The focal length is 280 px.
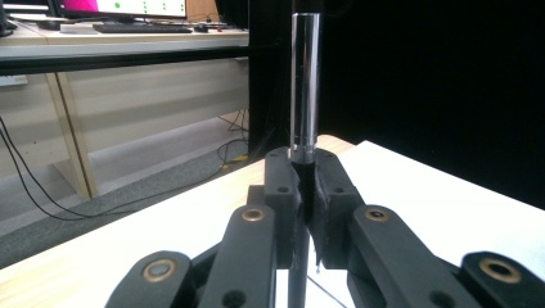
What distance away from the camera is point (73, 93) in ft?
3.714

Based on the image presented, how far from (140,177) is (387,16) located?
145.4cm

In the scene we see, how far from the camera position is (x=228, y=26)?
1861 mm

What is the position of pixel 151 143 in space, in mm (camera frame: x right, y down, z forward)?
(-802, -74, 1833)

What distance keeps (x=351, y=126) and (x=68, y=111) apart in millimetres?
1226

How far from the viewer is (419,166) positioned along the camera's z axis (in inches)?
21.06

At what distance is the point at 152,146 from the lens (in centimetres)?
180.2

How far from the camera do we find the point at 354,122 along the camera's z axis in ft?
4.249

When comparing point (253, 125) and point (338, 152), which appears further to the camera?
point (253, 125)

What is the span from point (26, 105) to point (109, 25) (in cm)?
55.4

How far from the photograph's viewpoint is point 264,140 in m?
1.590

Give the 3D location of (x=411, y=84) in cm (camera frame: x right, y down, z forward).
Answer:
(53.2, -26.9, 106.1)

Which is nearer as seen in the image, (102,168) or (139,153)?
(102,168)

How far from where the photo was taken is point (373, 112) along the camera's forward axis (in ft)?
3.963

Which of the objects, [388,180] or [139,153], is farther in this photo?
[139,153]

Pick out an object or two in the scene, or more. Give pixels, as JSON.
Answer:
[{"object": "pen", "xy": [305, 84]}]

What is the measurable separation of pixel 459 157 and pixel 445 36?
16.94 inches

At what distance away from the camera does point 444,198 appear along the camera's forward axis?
448mm
